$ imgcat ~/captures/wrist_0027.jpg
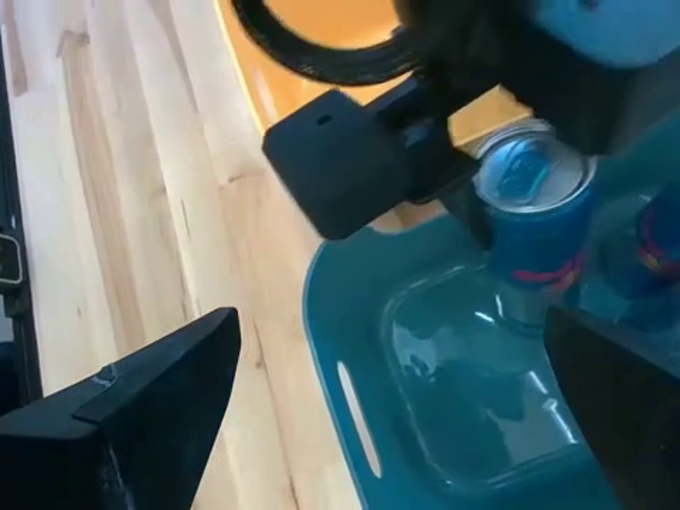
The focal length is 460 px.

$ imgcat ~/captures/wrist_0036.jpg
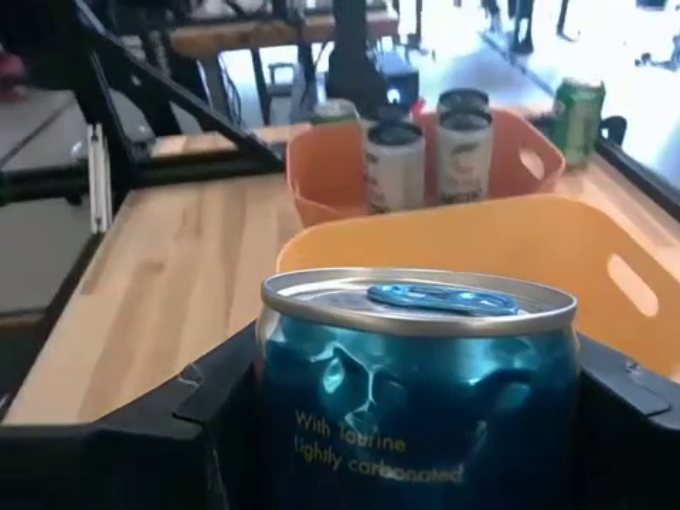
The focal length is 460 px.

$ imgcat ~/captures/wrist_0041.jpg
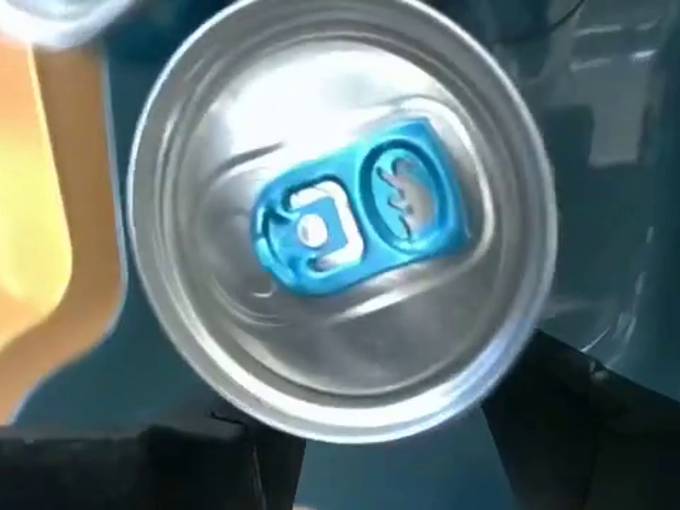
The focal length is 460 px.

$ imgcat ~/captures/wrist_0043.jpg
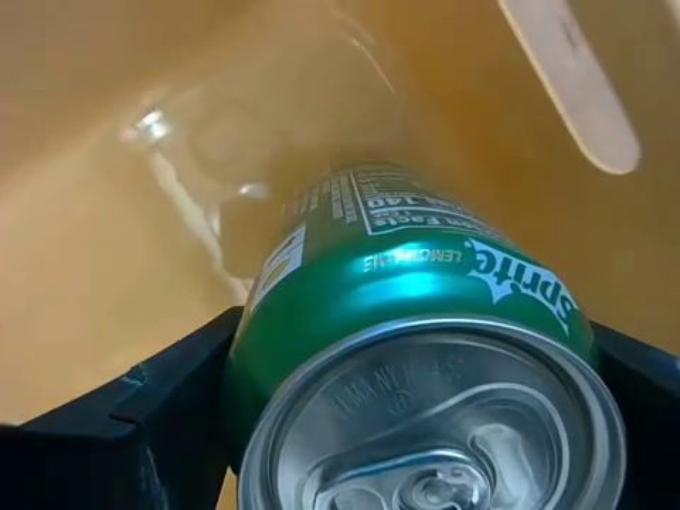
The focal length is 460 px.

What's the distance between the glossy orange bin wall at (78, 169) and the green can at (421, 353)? 17.9 cm.
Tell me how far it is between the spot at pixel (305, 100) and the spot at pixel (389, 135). 3.7 cm.
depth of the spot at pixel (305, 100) 18.9 cm.
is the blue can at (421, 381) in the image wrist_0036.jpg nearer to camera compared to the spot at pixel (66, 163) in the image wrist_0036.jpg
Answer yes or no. Yes.
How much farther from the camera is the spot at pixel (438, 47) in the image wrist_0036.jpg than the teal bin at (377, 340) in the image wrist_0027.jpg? 358.0 cm.
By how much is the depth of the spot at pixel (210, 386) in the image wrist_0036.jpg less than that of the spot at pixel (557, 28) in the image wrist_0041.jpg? 7.3 cm.
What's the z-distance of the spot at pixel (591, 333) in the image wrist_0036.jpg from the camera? 39.0 cm.
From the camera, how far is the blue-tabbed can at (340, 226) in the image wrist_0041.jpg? 6.3 cm.
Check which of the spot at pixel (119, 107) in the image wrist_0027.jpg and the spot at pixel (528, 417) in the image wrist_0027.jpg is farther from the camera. The spot at pixel (119, 107) in the image wrist_0027.jpg.
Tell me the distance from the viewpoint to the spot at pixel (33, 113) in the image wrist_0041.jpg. 25.3 cm.
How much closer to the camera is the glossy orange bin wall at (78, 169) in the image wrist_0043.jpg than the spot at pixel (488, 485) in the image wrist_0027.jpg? 9.7 cm.
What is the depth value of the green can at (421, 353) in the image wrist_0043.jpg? 6.5 cm.
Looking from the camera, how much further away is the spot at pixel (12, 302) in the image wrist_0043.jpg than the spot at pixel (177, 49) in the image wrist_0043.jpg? 3.3 cm.
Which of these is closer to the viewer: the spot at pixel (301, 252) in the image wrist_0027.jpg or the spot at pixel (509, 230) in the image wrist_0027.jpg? The spot at pixel (509, 230) in the image wrist_0027.jpg.
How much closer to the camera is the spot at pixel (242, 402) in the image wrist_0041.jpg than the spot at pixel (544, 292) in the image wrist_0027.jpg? 18.2 cm.
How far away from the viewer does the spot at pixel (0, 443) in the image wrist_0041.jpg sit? 3.6 cm.
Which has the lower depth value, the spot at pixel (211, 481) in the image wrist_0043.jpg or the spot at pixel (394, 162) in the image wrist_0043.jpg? The spot at pixel (211, 481) in the image wrist_0043.jpg.
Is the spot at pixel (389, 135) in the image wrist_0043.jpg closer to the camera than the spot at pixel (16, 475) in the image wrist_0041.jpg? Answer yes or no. No.
